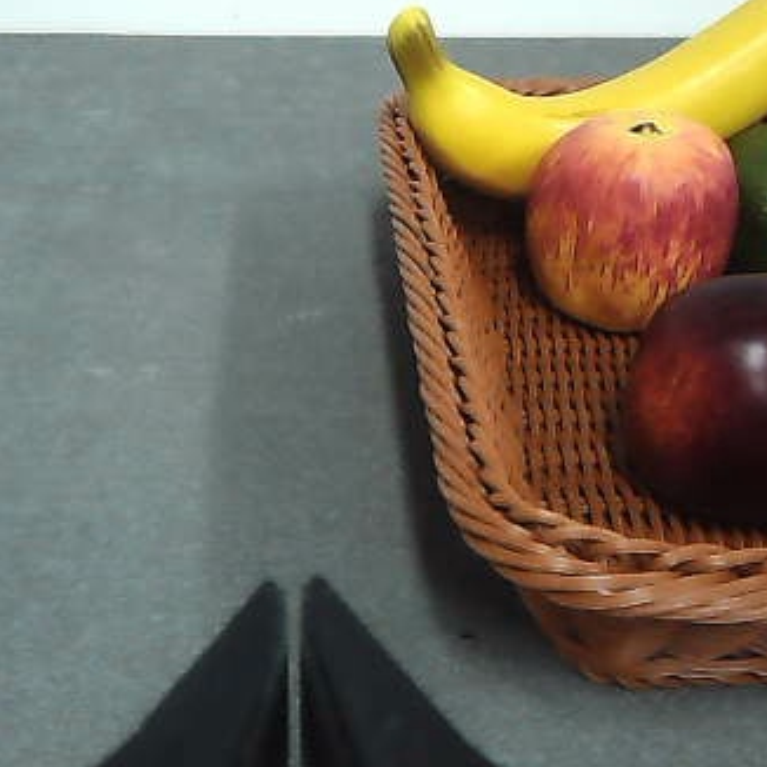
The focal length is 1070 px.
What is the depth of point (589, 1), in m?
0.702
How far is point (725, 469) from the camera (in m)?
0.272
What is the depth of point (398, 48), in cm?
37.0
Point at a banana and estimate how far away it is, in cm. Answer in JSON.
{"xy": [490, 135], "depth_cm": 38.9}
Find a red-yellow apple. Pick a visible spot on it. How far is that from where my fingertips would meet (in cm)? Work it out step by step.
Where the fingertips would meet: at (304, 611), depth ≈ 12.3 cm
Red-yellow apple: at (631, 222), depth ≈ 34.0 cm
Forward = object depth - fingertip depth = 34.0 - 12.3 = 21.7 cm
Right of the fingertips ≈ 10.6 cm
Down from the fingertips ≈ -7.2 cm
Distance = sqrt(forward^2 + right^2 + down^2) = sqrt(21.7^2 + 10.6^2 + (-7.2)^2) = 25.2 cm
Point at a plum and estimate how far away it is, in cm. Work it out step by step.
Position in the image: (751, 394)
Opposite edges: (749, 274), (749, 523)
Size in the image = 523 - 274 = 249 px
True size ≈ 6.6 cm
Distance = focal length * true size / size in the image = 1070 * 6.6 / 249 = 28.4 cm
